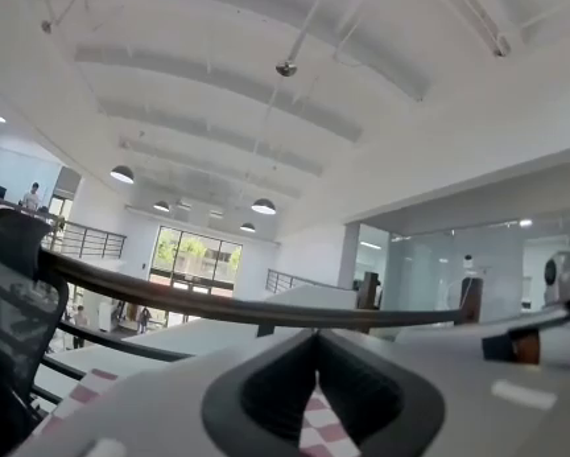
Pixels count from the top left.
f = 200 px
Prompt: Along the viewing direction, how far away is the spot at pixel (x=141, y=342), in feet?
Response: In this image, the depth of the spot at pixel (x=141, y=342) is roughly 5.1 feet.

Prompt: What's the z-distance of the spot at pixel (x=351, y=268) from the camera, in feet?
Response: The distance between the lens and the spot at pixel (x=351, y=268) is 11.8 feet.

Prompt: Say whether the spot at pixel (x=206, y=280) is located less than 10 feet from the camera that shot this. Return a boolean.
Response: false

Prompt: What's the camera's distance to the spot at pixel (x=304, y=161), in feet?
Response: From where the picture was taken, the spot at pixel (x=304, y=161) is about 14.4 feet away.

Prompt: If you measured from the camera, how much farther would the spot at pixel (x=242, y=230) be than the spot at pixel (x=486, y=316), in feet?
Response: The spot at pixel (x=242, y=230) is more remote from the camera than the spot at pixel (x=486, y=316) by 12.2 feet.

Prompt: How far is the spot at pixel (x=206, y=114) from where the picture was taken, in feet?
Response: The spot at pixel (x=206, y=114) appears at a camera distance of 11.5 feet.

